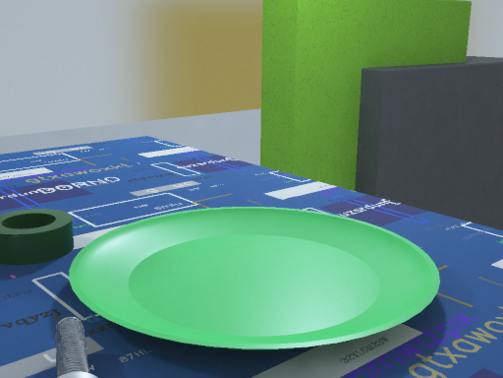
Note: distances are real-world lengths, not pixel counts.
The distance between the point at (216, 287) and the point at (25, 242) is 12.1 centimeters.
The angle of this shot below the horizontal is 15 degrees.
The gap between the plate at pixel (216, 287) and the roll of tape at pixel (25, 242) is 2.3 centimeters.
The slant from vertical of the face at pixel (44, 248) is 0 degrees.
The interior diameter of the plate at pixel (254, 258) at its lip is 19.0 centimeters.
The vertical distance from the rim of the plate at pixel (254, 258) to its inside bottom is 1.0 centimeters.
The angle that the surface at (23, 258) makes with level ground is 90 degrees.
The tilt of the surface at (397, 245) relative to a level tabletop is 27 degrees.
